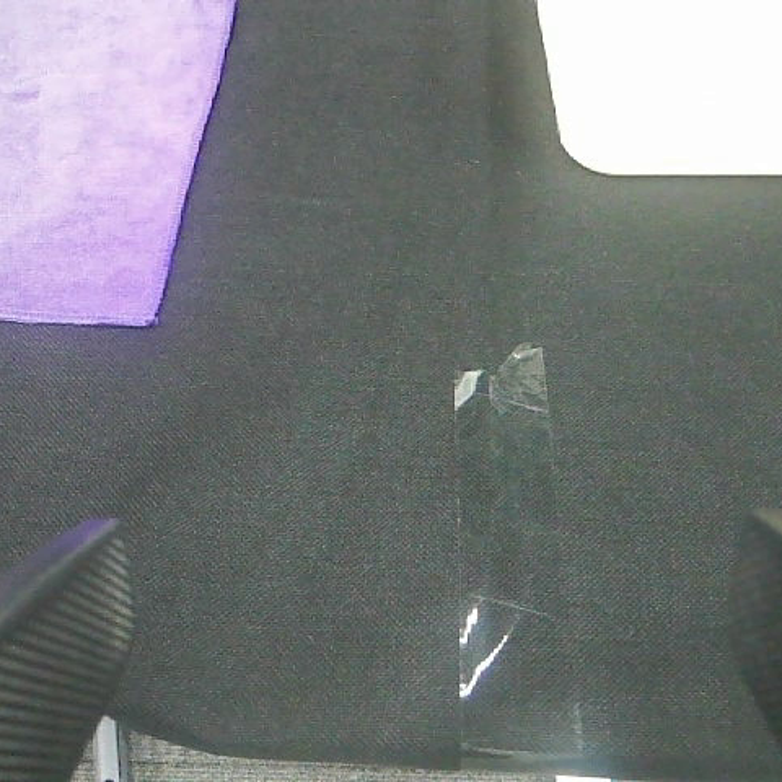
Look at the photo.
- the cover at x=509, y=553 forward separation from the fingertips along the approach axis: 7 inches.
